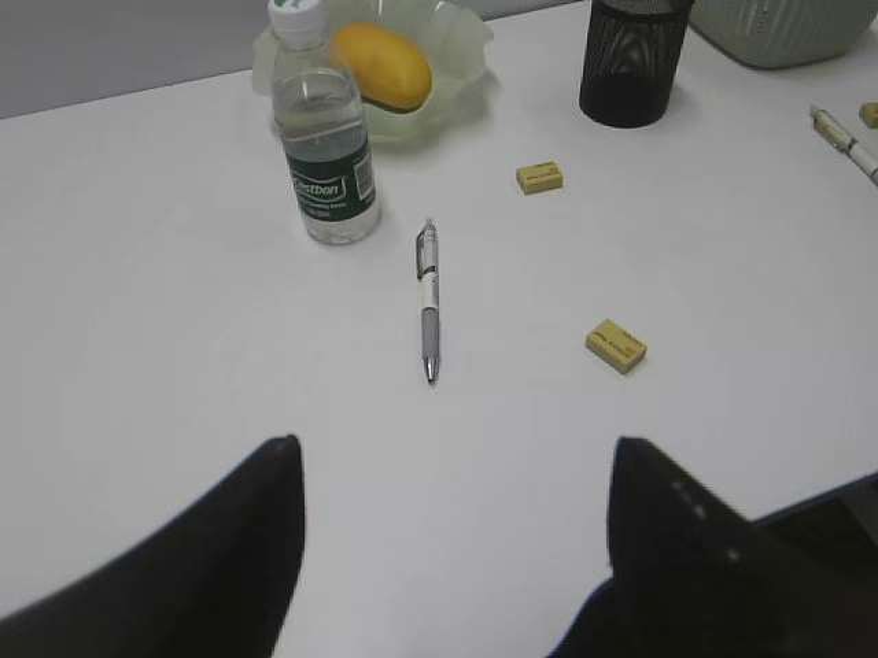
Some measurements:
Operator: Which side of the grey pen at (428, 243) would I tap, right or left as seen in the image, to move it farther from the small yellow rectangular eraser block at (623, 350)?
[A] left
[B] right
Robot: B
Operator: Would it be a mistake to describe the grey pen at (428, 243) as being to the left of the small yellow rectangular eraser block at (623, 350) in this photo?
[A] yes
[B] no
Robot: B
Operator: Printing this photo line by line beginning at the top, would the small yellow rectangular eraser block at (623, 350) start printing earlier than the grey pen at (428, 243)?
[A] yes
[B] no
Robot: B
